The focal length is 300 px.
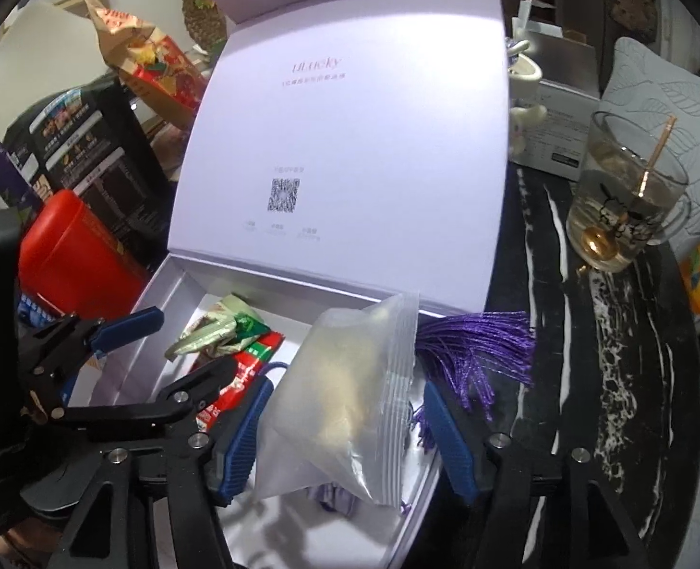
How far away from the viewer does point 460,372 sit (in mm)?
113

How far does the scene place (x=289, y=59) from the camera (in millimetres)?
155

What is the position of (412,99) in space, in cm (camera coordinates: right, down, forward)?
(3.2, -9.4, 12.7)

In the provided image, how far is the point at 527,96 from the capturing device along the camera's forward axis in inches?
5.86

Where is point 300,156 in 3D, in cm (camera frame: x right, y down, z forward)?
(-2.7, -7.1, 15.2)

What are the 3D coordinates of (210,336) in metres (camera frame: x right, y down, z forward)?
(-0.091, 0.033, 0.175)

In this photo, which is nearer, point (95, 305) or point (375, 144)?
point (375, 144)

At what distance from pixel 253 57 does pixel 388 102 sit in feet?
0.415

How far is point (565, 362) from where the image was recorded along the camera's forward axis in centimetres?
15.2

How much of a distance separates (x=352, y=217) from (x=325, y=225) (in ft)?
0.049

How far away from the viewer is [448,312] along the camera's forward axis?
4.98 inches

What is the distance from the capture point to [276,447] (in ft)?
0.295

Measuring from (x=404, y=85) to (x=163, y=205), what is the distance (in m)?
0.267

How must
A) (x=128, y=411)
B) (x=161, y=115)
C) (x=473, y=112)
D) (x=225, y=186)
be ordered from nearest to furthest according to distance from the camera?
(x=128, y=411) < (x=473, y=112) < (x=225, y=186) < (x=161, y=115)

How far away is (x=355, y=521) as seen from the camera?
0.126 meters

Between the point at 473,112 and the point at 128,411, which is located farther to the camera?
the point at 473,112

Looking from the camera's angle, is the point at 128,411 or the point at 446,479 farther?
the point at 446,479

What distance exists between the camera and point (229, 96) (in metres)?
0.175

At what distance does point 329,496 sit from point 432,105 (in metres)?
0.202

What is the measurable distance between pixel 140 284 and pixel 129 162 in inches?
4.89

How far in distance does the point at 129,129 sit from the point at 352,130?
0.226 metres

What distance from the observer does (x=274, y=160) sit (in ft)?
0.520

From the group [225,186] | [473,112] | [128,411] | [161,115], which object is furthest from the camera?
[161,115]
